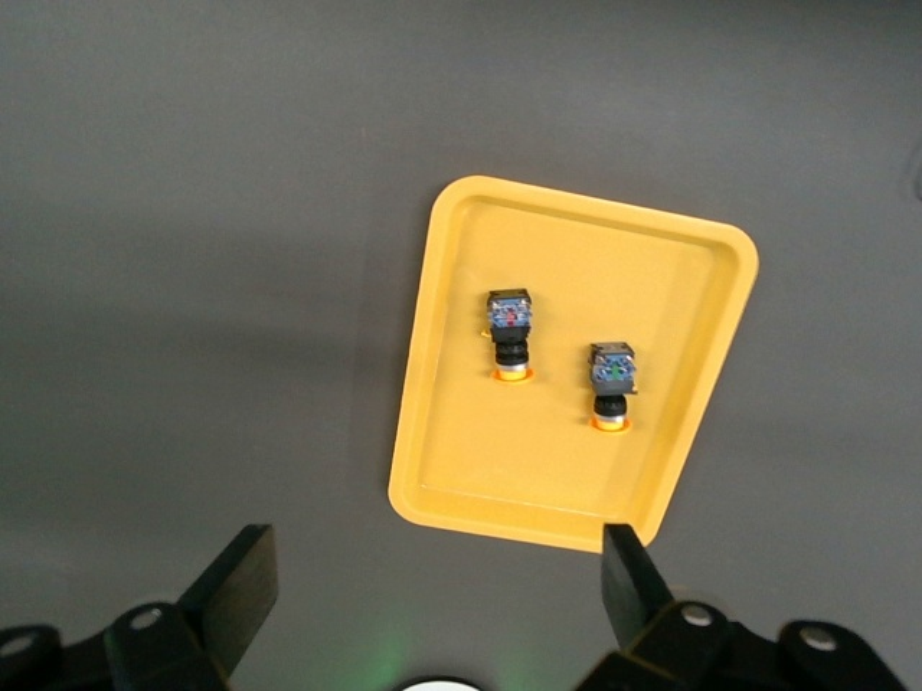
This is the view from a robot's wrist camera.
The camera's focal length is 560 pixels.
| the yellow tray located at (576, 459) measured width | 26.8 cm |
